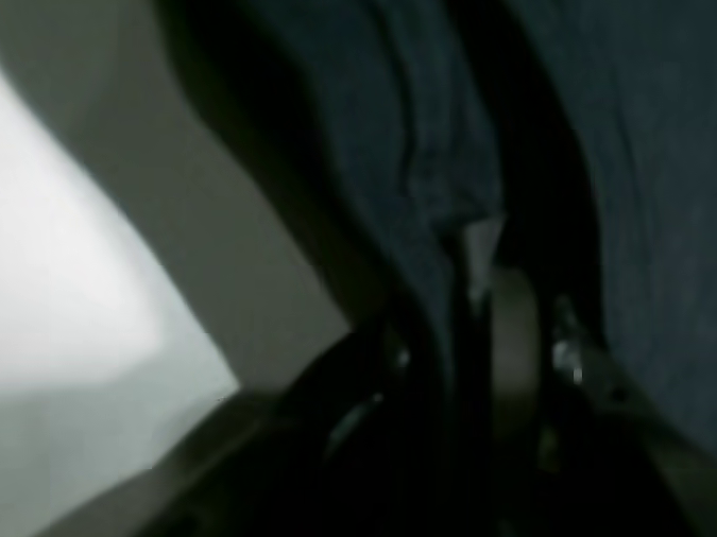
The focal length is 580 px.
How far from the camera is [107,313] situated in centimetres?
8.6

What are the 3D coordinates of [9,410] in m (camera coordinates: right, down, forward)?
(-0.043, 0.018, 0.080)

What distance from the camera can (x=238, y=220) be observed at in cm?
9.4

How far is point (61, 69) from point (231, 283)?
0.035 meters

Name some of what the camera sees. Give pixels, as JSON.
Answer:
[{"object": "T-shirt", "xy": [693, 191]}]

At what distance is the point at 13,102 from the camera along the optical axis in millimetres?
84

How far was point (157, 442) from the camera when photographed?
3.44 inches

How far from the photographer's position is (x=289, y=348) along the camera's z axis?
0.095 meters

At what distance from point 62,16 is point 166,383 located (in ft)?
0.169

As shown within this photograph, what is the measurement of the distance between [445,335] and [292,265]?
0.027 m

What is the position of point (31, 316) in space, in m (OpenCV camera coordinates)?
(-0.040, 0.006, 0.082)

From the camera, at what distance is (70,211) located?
86mm

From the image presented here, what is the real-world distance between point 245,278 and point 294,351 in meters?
0.014

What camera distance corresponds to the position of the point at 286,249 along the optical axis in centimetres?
9.6

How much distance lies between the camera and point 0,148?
3.25 inches
